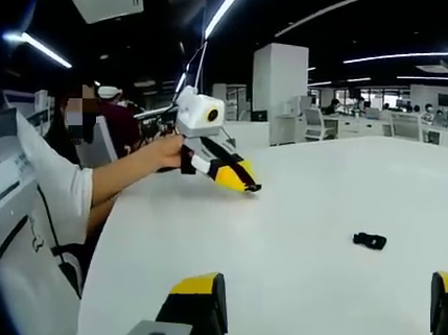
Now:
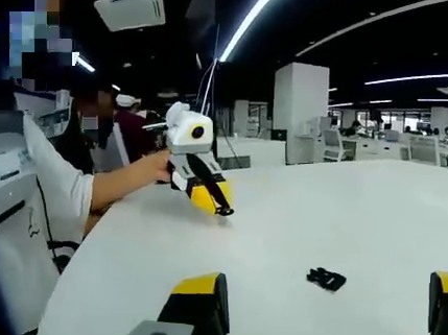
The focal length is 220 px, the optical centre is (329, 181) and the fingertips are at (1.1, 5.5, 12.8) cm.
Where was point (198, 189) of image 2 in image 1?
[224, 169]
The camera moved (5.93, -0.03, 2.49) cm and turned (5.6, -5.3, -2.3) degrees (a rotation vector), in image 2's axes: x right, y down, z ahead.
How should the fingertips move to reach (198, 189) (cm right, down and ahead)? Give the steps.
Match in image 1: (224, 169)
Lens distortion: too large to triangulate
Estimated depth ≈ 28.0 cm
Right of the camera ≈ -19.0 cm
Down from the camera ≈ 1.2 cm
From the fingertips = (right, down, depth) - fingertips = (-19.0, 1.2, 28.0) - (1.1, 5.5, 12.8) = (-20.1, -4.3, 15.2) cm
Would the fingertips close on that exact spot? no
